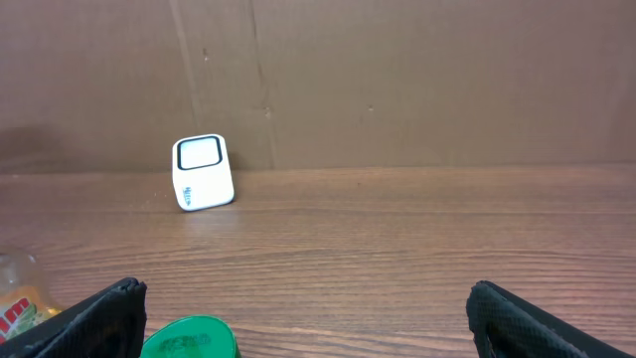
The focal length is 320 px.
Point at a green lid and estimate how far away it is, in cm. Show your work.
Pixel: (197, 337)
Opposite edges: (151, 337), (234, 337)
Apparent size = 234 − 151 = 83 px
Actual size ≈ 5.6 cm
Depth = focal length × actual size / apparent size = 320 × 5.6 / 83 = 21.6 cm
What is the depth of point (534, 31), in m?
0.491
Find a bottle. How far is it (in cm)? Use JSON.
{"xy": [27, 304], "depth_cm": 22.7}
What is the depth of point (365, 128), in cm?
59.5
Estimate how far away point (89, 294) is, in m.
0.366
